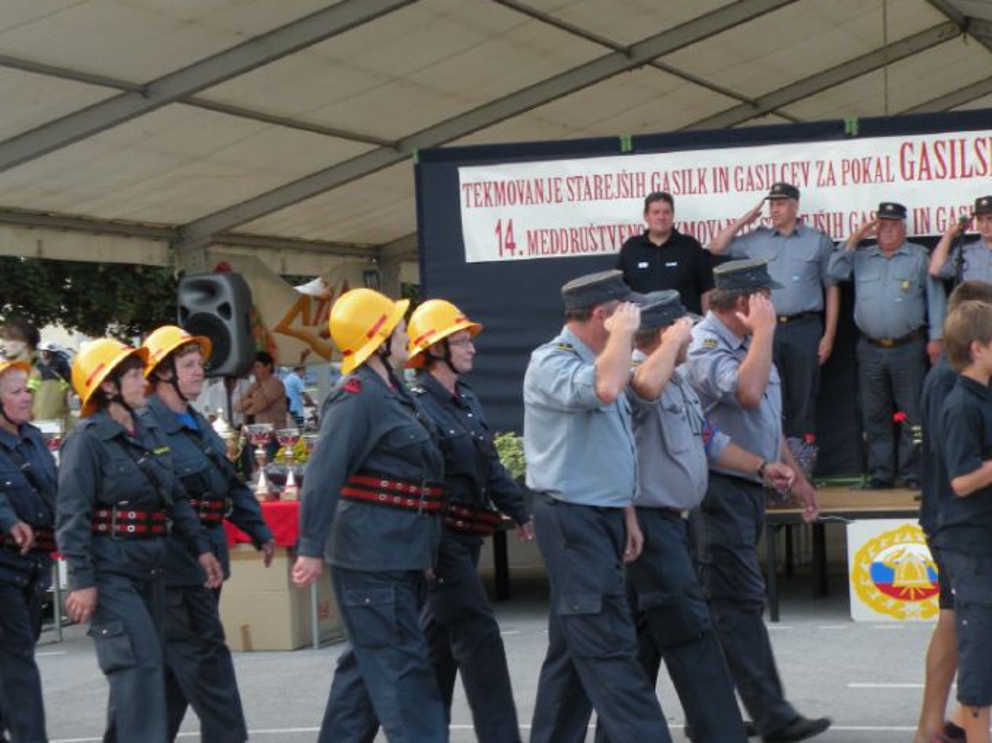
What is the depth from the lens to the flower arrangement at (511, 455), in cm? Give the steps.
Edge pixels: (511, 431), (515, 479)
True span across the view ≈ 32.2 cm
Span in the image = √((515 - 511)² + (479 - 431)²) = 48 px
Focal length ≈ 1760 px
Distance from the camera = focal length · true span / span in the image = 1760 · 32.2 / 48 = 1180.7 cm
